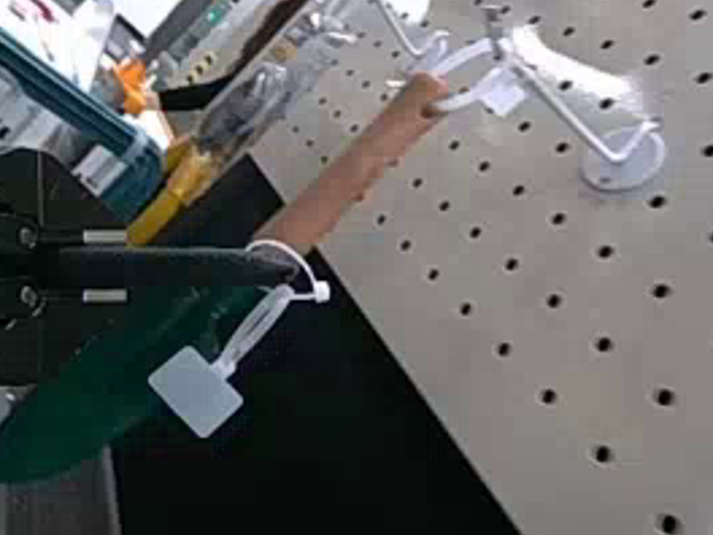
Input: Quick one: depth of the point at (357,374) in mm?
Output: It's roughly 347 millimetres from the lens.
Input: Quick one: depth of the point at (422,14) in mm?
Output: It's roughly 418 millimetres from the lens.
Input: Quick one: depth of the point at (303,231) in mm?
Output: It's roughly 207 millimetres from the lens.
